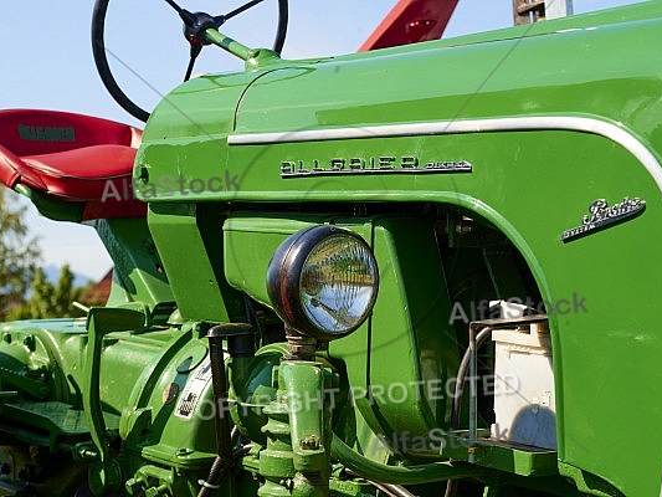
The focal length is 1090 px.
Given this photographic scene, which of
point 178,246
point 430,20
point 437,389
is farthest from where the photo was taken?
point 430,20

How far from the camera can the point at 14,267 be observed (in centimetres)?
2345

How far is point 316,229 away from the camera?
8.33 feet

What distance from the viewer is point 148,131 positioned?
3.94 m

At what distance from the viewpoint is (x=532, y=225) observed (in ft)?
8.70

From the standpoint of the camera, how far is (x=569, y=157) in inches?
101

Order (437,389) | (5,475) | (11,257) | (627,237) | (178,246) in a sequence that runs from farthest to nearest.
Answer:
1. (11,257)
2. (5,475)
3. (178,246)
4. (437,389)
5. (627,237)

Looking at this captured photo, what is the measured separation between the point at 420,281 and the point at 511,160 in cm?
51

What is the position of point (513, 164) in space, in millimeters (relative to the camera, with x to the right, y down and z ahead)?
(449, -206, 2683)

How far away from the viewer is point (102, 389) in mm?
4350

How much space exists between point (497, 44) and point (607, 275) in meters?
0.77

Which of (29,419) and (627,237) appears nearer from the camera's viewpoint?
(627,237)

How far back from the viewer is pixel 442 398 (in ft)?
9.92

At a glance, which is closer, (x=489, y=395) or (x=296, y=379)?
(x=296, y=379)

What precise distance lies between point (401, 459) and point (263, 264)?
758 millimetres

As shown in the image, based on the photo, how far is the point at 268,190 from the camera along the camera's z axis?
3.39 m

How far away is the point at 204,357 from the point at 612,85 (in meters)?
1.91

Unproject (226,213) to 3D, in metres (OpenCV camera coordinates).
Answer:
(-0.35, -0.12, 3.69)

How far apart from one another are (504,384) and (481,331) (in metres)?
0.16

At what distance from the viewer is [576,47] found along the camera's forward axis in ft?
8.67

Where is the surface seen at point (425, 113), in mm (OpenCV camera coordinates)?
(253, -362, 2929)

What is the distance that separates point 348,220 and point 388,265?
219mm

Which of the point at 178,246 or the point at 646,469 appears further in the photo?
the point at 178,246
